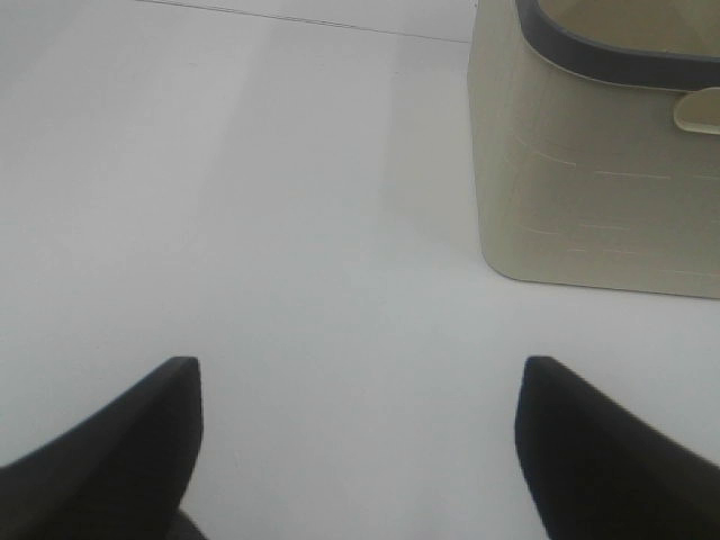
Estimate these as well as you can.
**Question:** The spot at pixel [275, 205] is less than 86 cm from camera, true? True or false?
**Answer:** true

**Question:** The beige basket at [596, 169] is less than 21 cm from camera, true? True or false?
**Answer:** false

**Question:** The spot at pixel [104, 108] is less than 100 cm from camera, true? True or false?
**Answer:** true

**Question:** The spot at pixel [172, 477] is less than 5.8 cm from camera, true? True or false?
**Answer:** false

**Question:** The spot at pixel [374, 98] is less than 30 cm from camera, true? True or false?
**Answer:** false

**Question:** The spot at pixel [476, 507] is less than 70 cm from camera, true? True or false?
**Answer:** true

